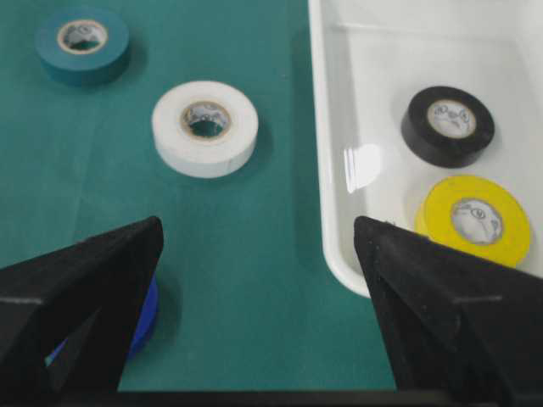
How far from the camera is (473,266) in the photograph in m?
0.106

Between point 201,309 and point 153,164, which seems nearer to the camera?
point 201,309

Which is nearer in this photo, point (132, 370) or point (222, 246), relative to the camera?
point (132, 370)

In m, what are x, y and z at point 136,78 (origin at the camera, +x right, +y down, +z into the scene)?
(-0.103, -0.104, 0.430)

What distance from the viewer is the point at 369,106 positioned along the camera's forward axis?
43.8 cm

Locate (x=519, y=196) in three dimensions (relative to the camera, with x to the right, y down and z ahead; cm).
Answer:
(18.7, -1.1, 40.9)

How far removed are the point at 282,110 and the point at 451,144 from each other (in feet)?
0.422

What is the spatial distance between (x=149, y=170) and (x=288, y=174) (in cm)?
9.8

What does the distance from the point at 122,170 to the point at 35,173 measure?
0.191 feet

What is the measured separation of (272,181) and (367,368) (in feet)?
0.469

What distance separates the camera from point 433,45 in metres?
0.485

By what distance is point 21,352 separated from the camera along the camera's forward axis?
3.20 inches

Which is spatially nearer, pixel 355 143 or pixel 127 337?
pixel 127 337

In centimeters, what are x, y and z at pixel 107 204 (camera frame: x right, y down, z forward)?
(-10.8, -0.4, 37.0)

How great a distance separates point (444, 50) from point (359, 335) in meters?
0.278

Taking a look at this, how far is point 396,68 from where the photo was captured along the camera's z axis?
46.4 cm

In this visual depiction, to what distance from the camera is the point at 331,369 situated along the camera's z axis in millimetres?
329

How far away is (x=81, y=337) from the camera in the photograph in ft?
0.404

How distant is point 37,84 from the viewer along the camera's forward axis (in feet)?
1.368

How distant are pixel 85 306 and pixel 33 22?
0.417m

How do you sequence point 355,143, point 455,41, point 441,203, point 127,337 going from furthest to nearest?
point 455,41
point 355,143
point 441,203
point 127,337

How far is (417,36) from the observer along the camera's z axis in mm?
488

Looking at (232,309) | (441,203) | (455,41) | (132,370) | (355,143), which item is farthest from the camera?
(455,41)
